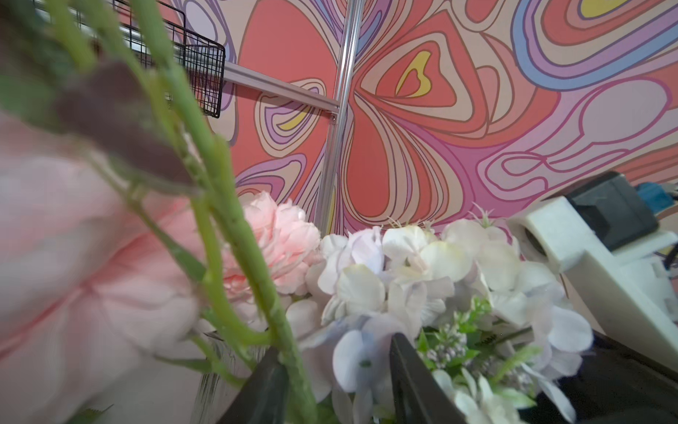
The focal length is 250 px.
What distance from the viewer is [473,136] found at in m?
0.519

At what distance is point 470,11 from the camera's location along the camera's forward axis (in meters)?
0.500

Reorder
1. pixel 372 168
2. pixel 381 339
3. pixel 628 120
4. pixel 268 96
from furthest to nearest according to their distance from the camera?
pixel 372 168
pixel 268 96
pixel 628 120
pixel 381 339

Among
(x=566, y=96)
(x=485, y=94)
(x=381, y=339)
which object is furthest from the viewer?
(x=485, y=94)

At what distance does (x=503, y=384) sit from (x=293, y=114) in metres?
0.668

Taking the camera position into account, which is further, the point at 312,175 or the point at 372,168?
the point at 312,175

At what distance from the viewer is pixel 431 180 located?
588 millimetres

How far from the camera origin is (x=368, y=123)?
693 mm

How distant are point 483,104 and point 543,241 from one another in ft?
1.572

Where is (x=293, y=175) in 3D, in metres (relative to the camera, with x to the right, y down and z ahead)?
(-0.132, -0.099, 0.722)

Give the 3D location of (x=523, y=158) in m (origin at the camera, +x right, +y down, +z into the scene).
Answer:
(0.351, -0.096, 0.467)

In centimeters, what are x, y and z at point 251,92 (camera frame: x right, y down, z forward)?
(-20.2, -25.8, 56.7)

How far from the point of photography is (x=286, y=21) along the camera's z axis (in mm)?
574

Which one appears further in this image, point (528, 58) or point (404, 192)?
point (404, 192)

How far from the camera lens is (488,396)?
0.302 ft

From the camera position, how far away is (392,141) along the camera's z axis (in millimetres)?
647

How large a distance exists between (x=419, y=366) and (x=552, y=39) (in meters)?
0.589

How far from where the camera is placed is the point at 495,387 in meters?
0.098

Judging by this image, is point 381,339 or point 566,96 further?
point 566,96

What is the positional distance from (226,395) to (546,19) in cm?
69.9

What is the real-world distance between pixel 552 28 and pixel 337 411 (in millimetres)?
616

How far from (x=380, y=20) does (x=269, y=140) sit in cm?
41.2

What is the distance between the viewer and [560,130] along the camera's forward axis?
0.428m
